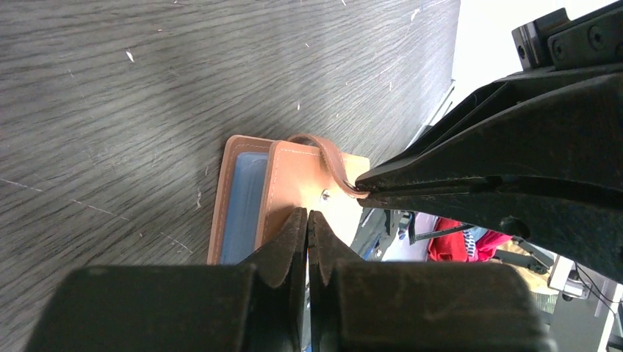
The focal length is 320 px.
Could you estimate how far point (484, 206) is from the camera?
10.6 cm
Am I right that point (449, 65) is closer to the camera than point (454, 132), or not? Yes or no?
No
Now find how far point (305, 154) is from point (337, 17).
10.5 cm
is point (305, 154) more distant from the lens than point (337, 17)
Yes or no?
No
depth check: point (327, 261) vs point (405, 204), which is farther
Point (405, 204)
